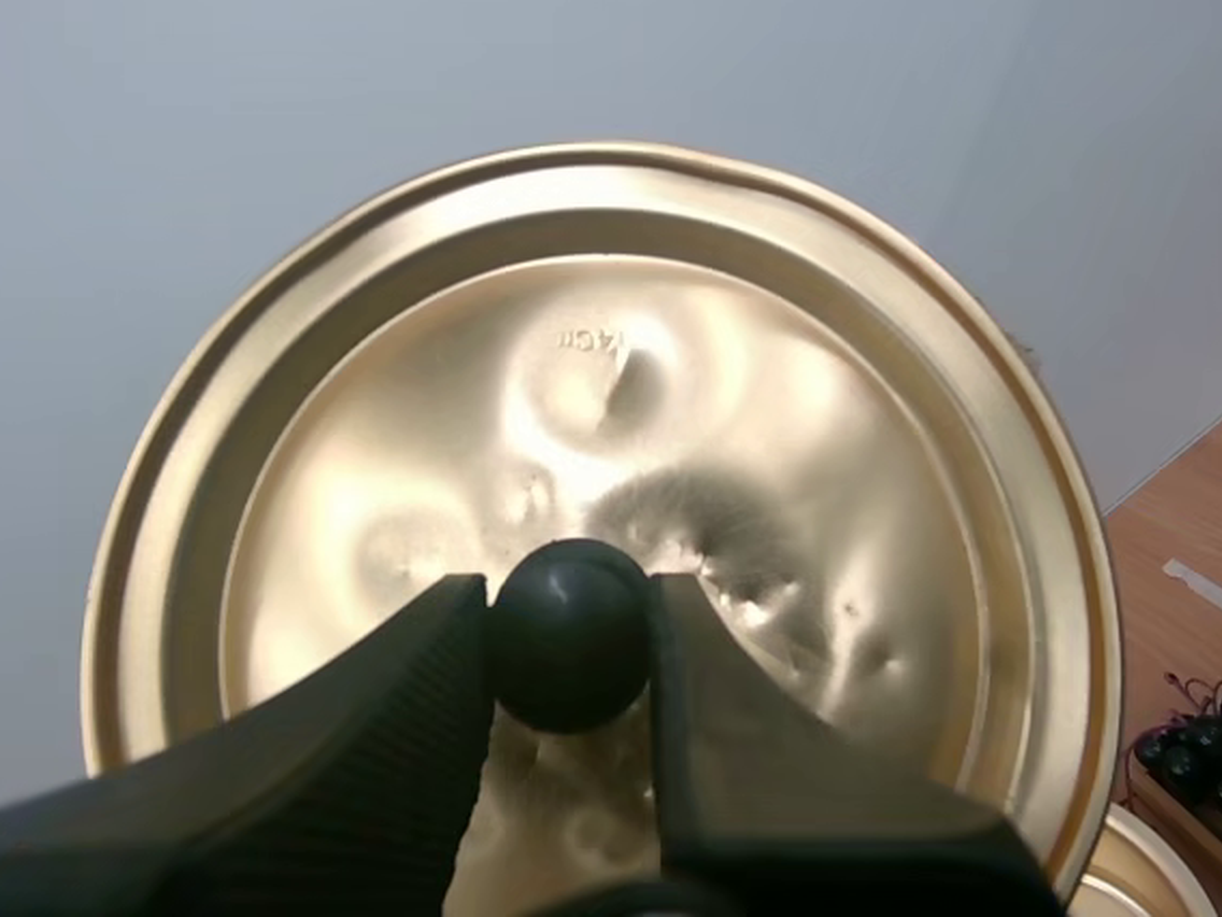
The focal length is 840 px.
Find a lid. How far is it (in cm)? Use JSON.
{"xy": [670, 356], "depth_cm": 15.4}
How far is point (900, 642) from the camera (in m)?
0.14
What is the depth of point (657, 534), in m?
0.15
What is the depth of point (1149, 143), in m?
0.47
